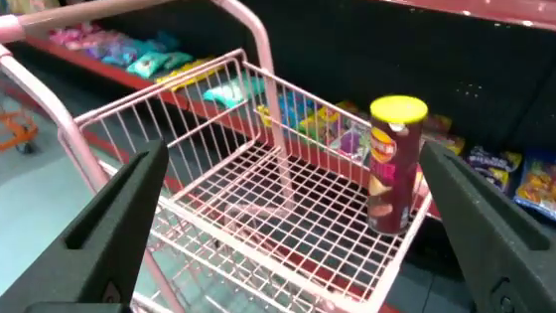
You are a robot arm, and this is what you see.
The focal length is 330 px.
(1) Which is farther from the spot the photo was taken from, pixel (18, 100) or pixel (454, 284)?
Solution: Pixel (18, 100)
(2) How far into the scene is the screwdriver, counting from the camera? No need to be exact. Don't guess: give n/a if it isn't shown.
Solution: n/a
(3) hey which is further back, the can or pixel (429, 284)
Don't guess: give n/a if it isn't shown.
Solution: Pixel (429, 284)
(4) What's the depth to pixel (37, 144)? No need to be exact.
Solution: Approximately 169 cm
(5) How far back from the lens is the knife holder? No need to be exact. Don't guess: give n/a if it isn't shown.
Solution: n/a
